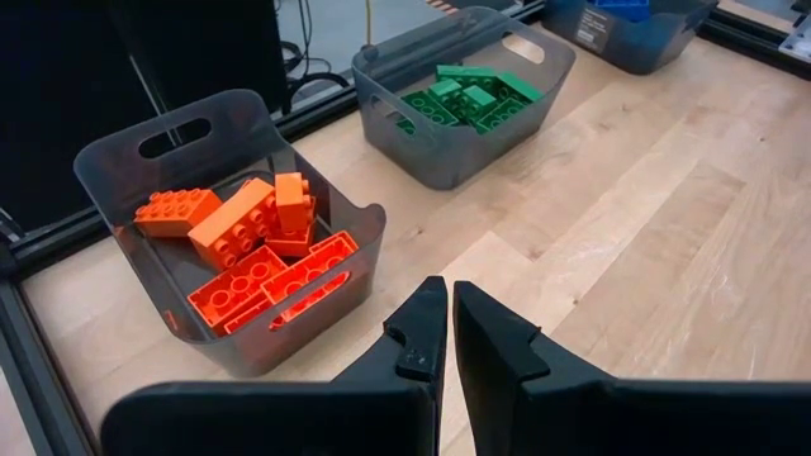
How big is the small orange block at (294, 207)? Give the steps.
Actual span ≈ 4.4 cm
Opposite edges: (293, 172), (296, 231)
Span in pixels = sqrt((296 - 293)^2 + (231 - 172)^2) = 59 px
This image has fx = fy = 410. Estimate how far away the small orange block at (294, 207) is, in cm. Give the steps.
Depth = focal length * actual span / span in pixels = 410 * 4.4 / 59 = 30.6 cm
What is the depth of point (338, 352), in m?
0.290
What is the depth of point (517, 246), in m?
0.353
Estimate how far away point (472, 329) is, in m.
0.081
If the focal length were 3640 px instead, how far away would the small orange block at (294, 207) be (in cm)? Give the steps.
Depth = focal length * actual span / span in pixels = 3640 * 4.4 / 59 = 271.5 cm
